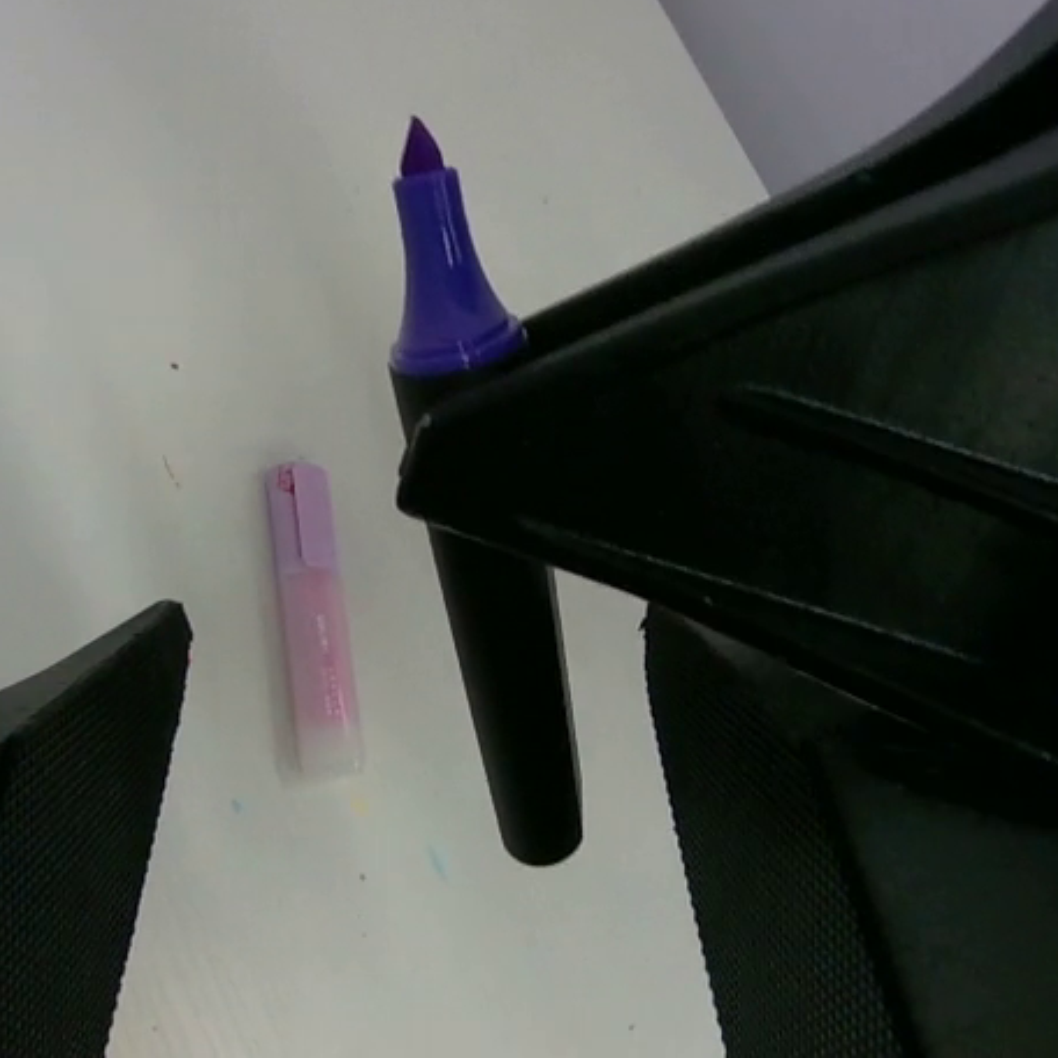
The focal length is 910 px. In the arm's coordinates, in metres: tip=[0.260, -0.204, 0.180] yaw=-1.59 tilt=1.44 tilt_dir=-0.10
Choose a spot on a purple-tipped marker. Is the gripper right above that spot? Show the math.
Purple-tipped marker: pixel (460, 339)
Going straight down, the gripper lands at: (408, 618)
Gap right in the picture ≈ -0.027 m (as if seen from straight overhead; perspective puts the point's pixel right of the landing spot)
Gap up in the picture ≈ 0.007 m
Picture right, in the arm's axes = (cos(yaw), sin(yaw)) = (cos(-1.59), sin(-1.59)) = (-0.019, -1.000)
Picture up, in the arm's axes = (-sin(yaw), cos(yaw)) = (1.000, -0.019)
Move = gap right × picture right + gap up × picture up = -0.027 × (-0.019, -1.000) + 0.007 × (1.000, -0.019) = (0.008, 0.027) m
Goal = tip + move = (0.260, -0.204) + (0.008, 0.027) = (0.268, -0.177) m
Length of the move = √(0.008² + 0.027²) = 0.028 m
Lined up (within 0.02 m)? 0.028 ≥ 0.02, so no
